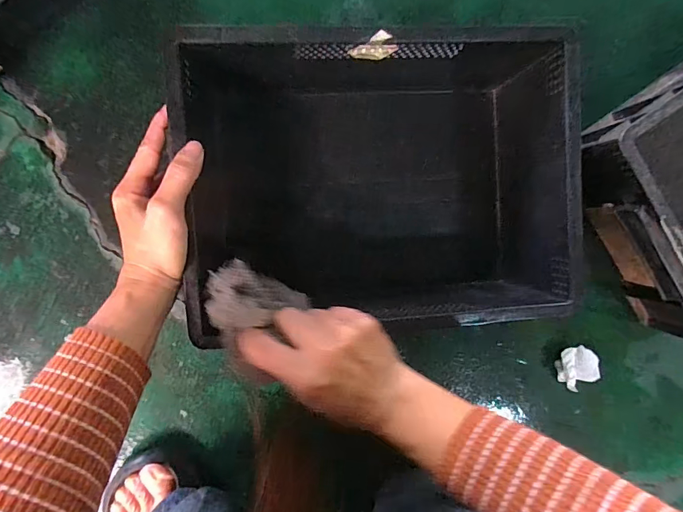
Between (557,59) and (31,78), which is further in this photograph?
(31,78)

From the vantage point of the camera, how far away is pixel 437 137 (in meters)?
0.439

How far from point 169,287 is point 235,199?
0.453 ft

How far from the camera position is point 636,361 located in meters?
0.497

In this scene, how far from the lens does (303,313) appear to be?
0.957 ft

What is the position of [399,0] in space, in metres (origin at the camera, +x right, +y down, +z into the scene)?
(0.064, -0.279, 0.444)

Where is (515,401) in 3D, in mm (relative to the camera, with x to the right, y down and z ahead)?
(207, 172, 481)

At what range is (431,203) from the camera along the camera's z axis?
45.3 centimetres

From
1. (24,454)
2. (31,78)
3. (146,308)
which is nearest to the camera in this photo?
(24,454)

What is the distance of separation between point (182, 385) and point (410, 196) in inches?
12.63

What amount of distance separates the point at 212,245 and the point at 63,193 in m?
0.158

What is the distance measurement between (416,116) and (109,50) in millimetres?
319

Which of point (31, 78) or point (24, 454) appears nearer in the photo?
point (24, 454)

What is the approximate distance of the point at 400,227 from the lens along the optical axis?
1.493 ft

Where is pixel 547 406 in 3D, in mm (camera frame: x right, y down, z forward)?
(244, 179, 481)

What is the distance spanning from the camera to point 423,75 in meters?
0.422

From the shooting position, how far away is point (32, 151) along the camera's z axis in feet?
1.320

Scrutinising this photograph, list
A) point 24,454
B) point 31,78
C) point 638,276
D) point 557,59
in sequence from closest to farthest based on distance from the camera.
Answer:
point 24,454
point 557,59
point 31,78
point 638,276

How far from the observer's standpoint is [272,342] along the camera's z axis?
10.89 inches

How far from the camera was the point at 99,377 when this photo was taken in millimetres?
257

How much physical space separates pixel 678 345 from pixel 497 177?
0.310 metres

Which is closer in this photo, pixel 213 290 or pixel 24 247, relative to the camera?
pixel 213 290

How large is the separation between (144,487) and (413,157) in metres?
0.435
